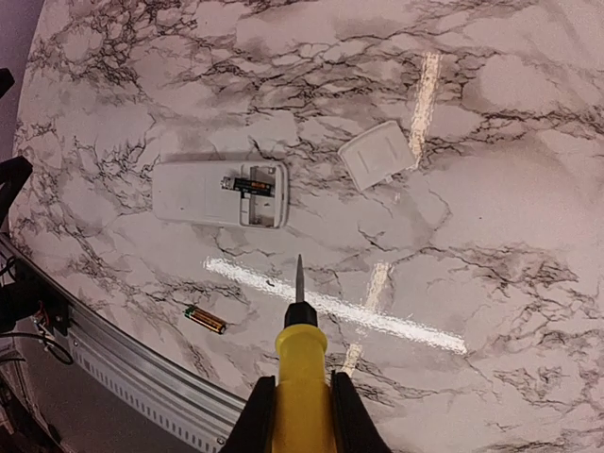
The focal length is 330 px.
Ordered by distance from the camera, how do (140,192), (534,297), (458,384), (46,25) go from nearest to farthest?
(534,297)
(458,384)
(140,192)
(46,25)

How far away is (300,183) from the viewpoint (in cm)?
25.2

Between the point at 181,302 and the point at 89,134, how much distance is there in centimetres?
23.8

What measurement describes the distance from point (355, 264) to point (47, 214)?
0.450 meters

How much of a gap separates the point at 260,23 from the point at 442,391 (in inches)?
13.80

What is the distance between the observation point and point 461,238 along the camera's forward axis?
0.214 meters

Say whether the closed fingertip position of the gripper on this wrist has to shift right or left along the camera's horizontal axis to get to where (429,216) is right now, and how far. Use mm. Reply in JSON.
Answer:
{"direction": "right", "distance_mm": 95}

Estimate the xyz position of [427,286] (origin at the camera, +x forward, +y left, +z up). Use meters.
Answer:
(0.227, -0.099, -0.047)

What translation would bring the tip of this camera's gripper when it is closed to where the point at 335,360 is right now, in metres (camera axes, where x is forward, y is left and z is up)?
(0.166, -0.033, -0.065)

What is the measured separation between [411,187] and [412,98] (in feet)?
0.213

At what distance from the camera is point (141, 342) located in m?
0.345

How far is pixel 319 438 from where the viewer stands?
0.227ft

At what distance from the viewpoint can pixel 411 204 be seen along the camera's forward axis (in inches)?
8.83

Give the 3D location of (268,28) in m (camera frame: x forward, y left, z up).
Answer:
(0.244, 0.022, 0.167)

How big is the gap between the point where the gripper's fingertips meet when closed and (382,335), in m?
0.168

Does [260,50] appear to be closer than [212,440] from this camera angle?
Yes

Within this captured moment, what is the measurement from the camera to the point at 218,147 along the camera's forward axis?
273 mm

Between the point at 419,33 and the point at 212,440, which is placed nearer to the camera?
the point at 419,33

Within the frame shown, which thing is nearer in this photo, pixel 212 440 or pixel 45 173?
pixel 212 440

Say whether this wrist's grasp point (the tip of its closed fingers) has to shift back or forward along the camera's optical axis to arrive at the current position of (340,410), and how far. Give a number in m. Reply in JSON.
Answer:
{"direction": "back", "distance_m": 0.022}

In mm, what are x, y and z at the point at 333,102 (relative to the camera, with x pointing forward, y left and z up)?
(234, -30, 92)

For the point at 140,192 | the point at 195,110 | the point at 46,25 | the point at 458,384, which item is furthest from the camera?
the point at 46,25

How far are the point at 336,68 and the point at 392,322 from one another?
20.1 centimetres

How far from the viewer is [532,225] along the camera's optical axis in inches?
7.60

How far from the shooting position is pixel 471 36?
190 mm

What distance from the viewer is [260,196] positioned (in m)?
0.259

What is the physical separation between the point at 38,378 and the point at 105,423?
0.267 meters
